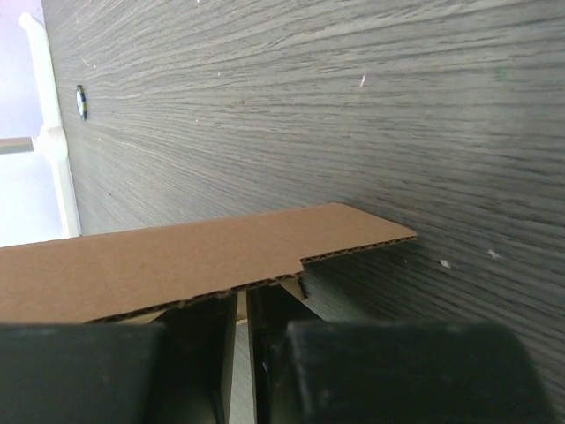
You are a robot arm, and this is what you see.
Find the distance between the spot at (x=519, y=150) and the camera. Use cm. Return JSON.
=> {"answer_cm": 7.8}
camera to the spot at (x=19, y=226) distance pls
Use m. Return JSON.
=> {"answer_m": 0.631}
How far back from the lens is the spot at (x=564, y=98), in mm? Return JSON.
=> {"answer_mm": 71}
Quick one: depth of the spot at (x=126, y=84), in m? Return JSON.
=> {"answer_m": 0.272}
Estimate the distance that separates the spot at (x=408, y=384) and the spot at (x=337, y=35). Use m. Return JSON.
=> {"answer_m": 0.099}
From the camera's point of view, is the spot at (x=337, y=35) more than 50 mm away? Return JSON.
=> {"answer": true}
